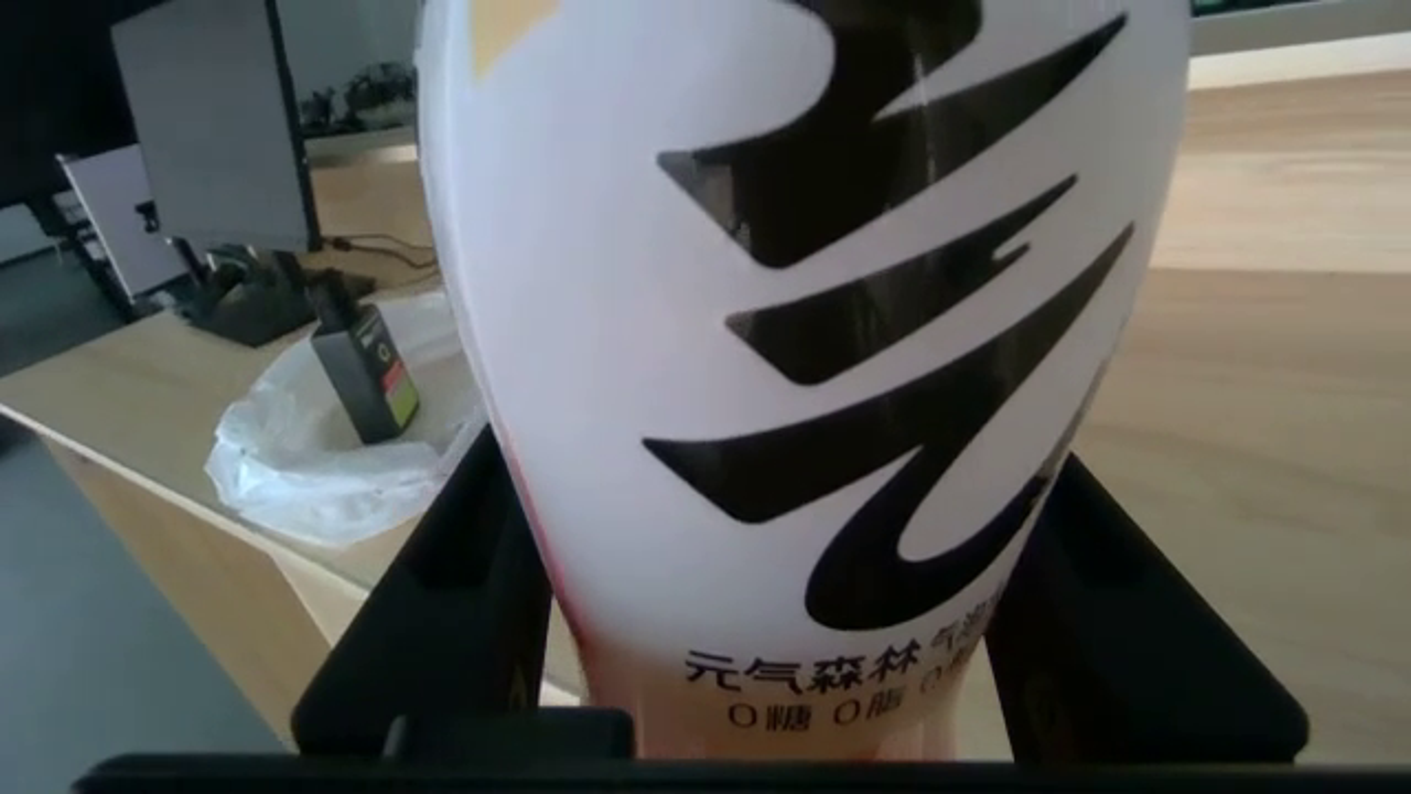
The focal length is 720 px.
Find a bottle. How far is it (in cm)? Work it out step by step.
Pixel: (356, 349)
Opposite edges: (326, 369), (389, 338)
Apparent size = √((389 - 326)² + (369 - 338)²) = 70 px
Physical size ≈ 5.3 cm
Depth = focal length × physical size / apparent size = 720 × 5.3 / 70 = 54.5 cm
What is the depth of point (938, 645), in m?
0.081
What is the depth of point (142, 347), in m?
0.927
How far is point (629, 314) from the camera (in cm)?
5.8
